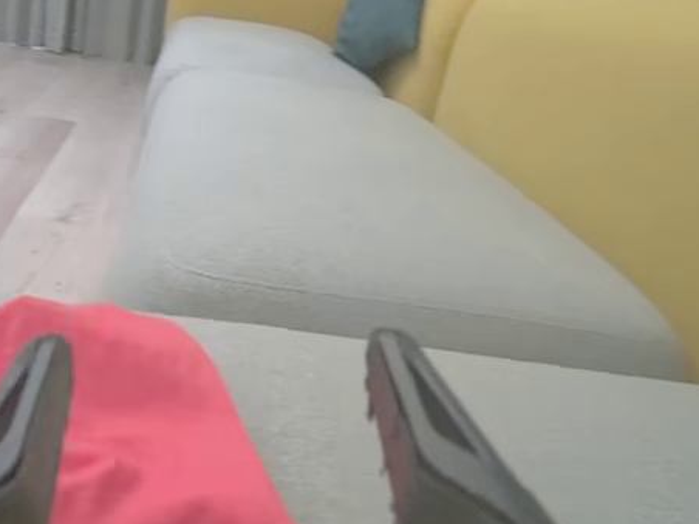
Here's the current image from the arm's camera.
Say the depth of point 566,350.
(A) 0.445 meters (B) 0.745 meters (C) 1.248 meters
(B)
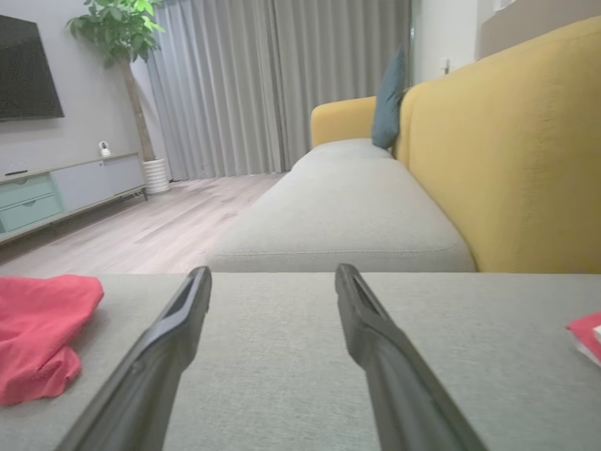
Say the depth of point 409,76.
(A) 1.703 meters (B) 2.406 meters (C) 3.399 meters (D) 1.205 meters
(C)
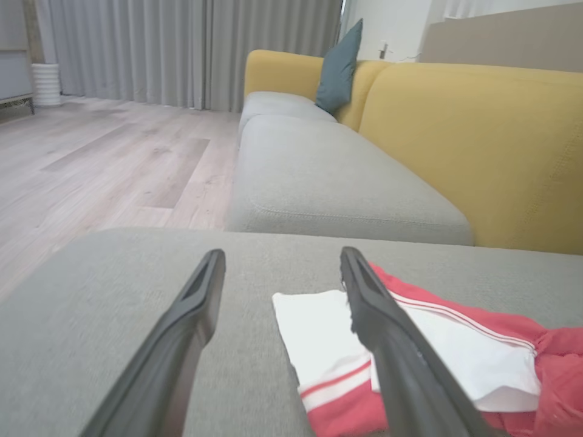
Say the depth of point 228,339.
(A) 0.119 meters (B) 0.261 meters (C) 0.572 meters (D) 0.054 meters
(B)
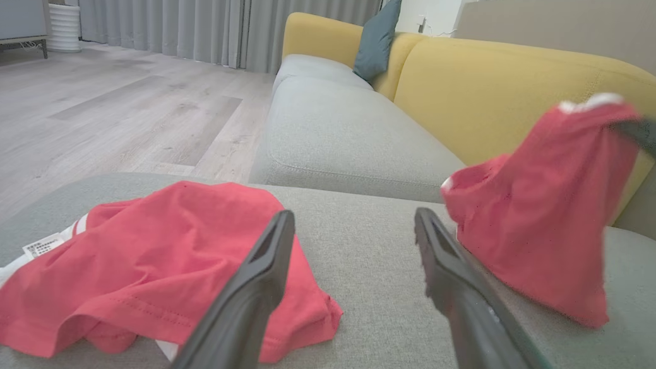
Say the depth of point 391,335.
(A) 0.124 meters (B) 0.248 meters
(B)
